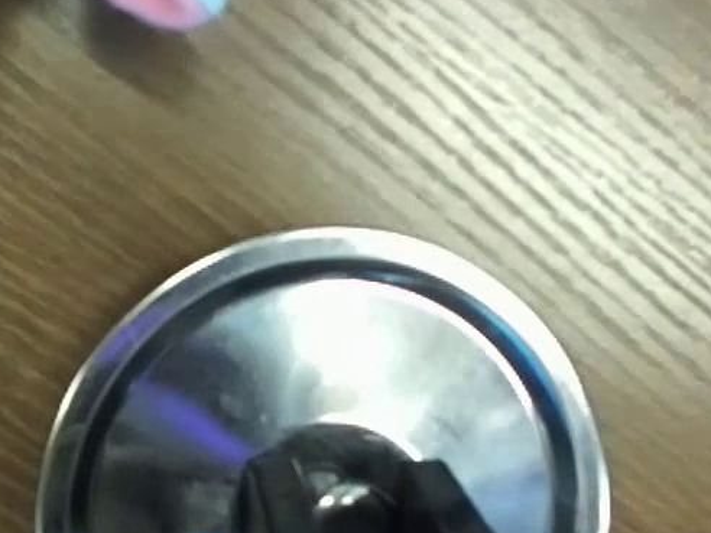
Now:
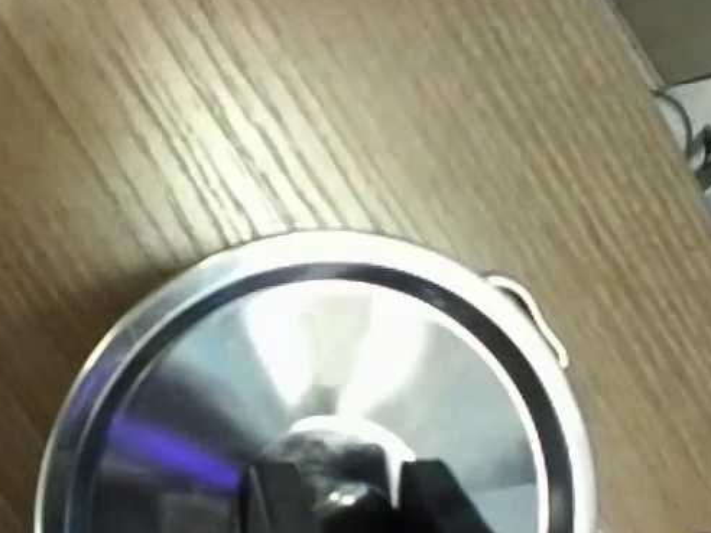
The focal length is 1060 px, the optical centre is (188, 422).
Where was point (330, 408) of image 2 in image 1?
moved
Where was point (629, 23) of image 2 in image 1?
out of view
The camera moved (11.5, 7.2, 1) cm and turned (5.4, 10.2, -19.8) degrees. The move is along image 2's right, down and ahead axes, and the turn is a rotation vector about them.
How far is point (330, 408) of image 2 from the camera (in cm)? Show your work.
Same point in image 1: it moved, so can't triangulate
Estimated depth ~ 18.3 cm
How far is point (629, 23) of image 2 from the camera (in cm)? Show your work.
Same point in image 1: out of view, so can't triangulate
Estimated depth ~ 107.5 cm
